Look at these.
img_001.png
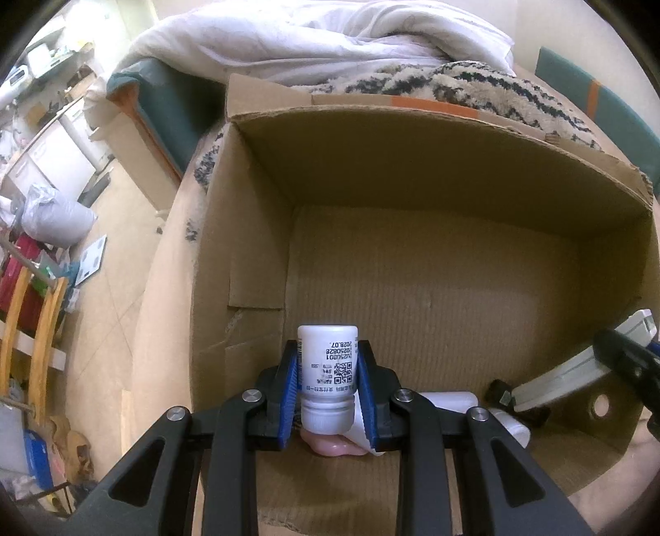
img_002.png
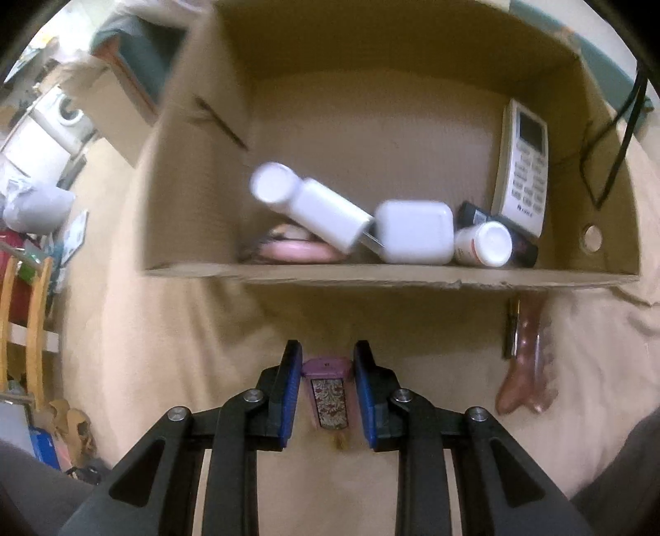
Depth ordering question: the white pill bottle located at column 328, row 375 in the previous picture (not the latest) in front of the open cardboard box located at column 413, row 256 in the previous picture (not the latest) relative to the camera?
yes
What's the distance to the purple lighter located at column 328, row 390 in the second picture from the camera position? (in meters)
roughly 0.107 m
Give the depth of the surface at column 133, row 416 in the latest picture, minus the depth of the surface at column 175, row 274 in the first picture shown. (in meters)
-0.108 m
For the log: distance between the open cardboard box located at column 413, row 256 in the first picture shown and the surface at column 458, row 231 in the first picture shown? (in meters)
roughly 0.042 m
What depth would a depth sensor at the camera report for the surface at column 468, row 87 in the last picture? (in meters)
roughly 0.147 m
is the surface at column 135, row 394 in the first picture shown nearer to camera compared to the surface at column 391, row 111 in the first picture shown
no
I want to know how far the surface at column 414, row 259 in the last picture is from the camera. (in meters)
roughly 0.134 m
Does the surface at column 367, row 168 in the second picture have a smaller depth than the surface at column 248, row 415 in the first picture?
no
